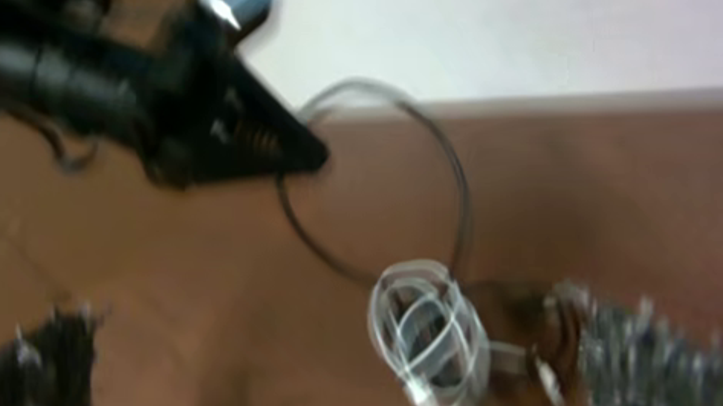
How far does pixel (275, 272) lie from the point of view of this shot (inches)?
Roughly 29.5 in
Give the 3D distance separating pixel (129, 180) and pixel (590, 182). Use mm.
Roughly 827 mm
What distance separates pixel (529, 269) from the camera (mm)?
Roughly 559 mm
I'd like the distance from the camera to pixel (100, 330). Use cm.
Roughly 83.3 cm
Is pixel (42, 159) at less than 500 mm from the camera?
No
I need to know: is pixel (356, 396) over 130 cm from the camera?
No
